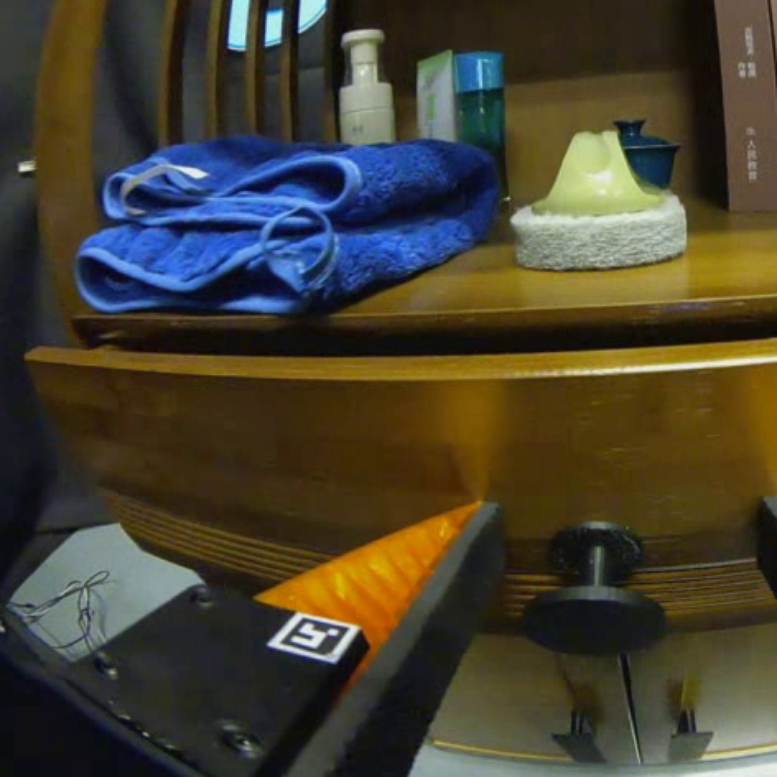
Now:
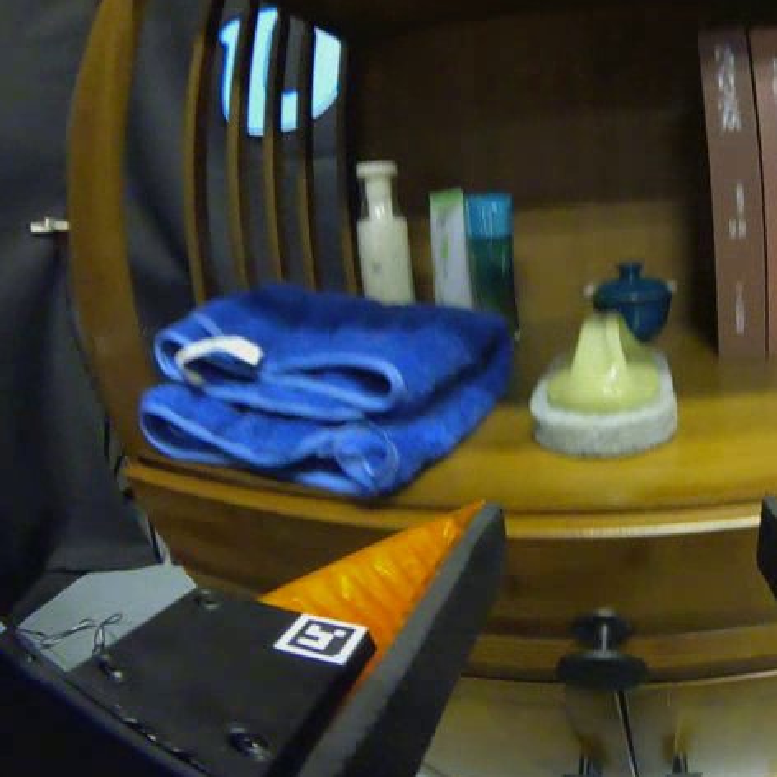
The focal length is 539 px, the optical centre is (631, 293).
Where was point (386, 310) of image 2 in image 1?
[358, 145]
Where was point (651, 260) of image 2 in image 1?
[653, 123]
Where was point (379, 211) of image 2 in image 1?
[363, 74]
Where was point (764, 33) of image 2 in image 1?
out of view
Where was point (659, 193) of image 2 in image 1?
[662, 64]
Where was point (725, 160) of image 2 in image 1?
[731, 7]
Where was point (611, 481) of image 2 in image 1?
[607, 288]
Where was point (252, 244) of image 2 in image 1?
[228, 109]
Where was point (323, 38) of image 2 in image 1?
out of view
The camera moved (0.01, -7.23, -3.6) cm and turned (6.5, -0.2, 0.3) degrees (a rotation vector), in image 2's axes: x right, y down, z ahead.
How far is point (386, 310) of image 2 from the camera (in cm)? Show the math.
Same point in image 1: (358, 145)
Lens distortion: too large to triangulate
Depth ≈ 30.7 cm
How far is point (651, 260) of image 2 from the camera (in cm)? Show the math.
Same point in image 1: (653, 123)
Lens distortion: too large to triangulate
Depth ≈ 51.6 cm
